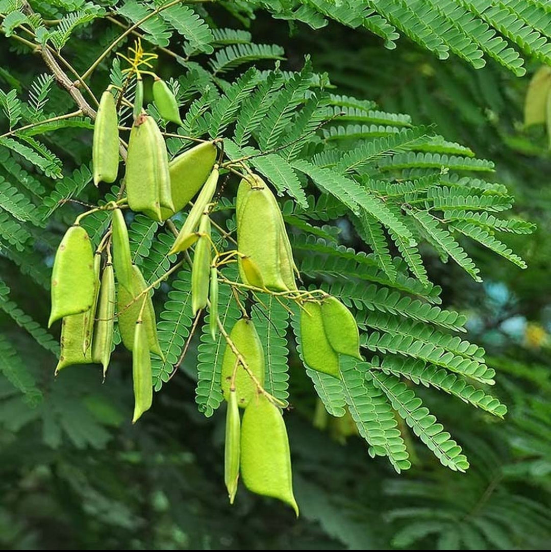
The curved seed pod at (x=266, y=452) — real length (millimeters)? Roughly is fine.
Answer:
77mm.
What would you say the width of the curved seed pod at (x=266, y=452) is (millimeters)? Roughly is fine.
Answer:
30mm.
